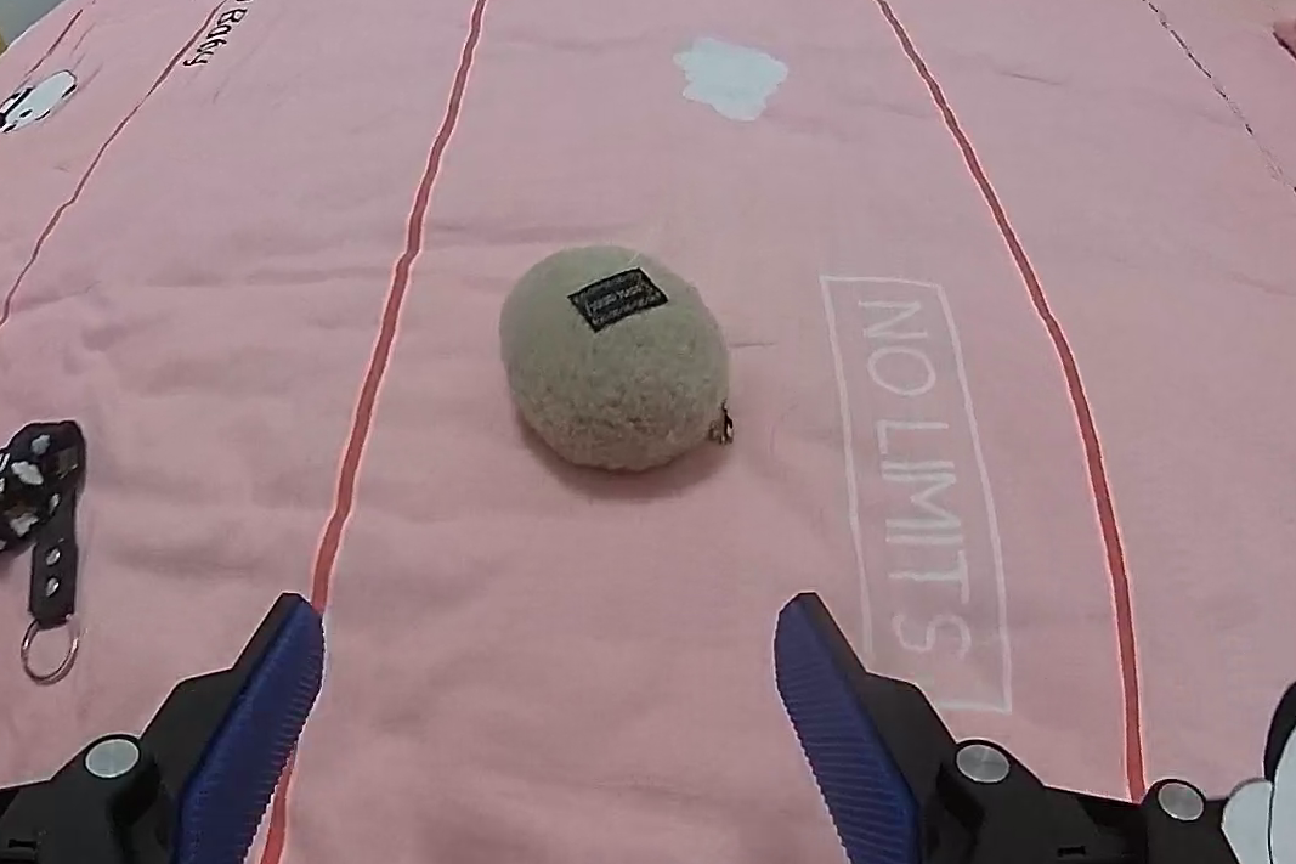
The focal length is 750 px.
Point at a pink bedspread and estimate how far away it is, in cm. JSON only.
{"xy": [788, 114], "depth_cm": 31.3}
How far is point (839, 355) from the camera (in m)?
0.237
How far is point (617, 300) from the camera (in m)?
0.214
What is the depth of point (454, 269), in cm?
28.8
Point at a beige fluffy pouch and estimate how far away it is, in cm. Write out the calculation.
Pixel: (613, 374)
Opposite edges: (589, 245), (642, 471)
Size in pixels = √((642 − 589)² + (471 − 245)²) = 232 px
Actual size ≈ 7.1 cm
Depth = focal length × actual size ÷ size in pixels = 750 × 7.1 ÷ 232 = 23.0 cm
